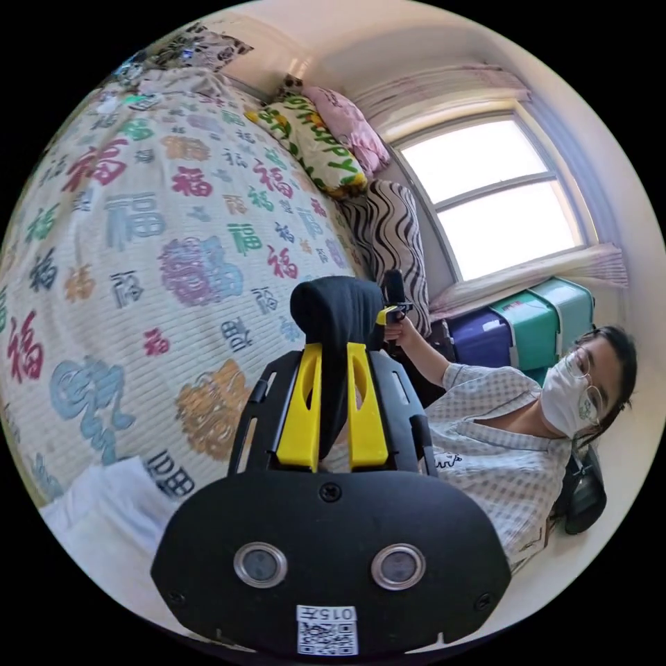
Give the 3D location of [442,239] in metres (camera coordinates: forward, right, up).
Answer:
(1.645, 1.082, 1.010)

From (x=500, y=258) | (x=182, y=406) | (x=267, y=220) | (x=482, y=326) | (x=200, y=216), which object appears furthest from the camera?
(x=500, y=258)

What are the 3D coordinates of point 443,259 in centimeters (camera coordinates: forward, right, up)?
(166.6, 107.7, 80.0)

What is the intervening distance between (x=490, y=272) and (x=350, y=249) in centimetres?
158.7

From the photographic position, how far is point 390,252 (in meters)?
1.295

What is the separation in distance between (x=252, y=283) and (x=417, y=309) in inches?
45.66

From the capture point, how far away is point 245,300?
0.541 meters

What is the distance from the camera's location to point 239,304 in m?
0.522

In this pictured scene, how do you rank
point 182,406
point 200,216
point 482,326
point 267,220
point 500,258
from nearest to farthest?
point 182,406
point 200,216
point 267,220
point 482,326
point 500,258

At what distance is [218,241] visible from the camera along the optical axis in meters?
0.496

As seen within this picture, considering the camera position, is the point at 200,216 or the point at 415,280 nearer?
the point at 200,216

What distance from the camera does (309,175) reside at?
3.890ft

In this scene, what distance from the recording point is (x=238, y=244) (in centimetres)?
55.8

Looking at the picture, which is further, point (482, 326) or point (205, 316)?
point (482, 326)

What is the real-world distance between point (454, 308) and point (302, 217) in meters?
1.487

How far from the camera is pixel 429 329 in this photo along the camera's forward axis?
142.0 cm

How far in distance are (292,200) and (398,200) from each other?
897 mm

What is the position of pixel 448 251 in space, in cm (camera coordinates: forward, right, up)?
(166.7, 115.1, 89.5)

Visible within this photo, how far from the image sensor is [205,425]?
365 mm

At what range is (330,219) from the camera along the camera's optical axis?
4.083 ft

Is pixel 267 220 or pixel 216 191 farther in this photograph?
pixel 267 220

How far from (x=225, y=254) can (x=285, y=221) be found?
41.1cm

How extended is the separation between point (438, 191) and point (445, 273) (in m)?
0.990
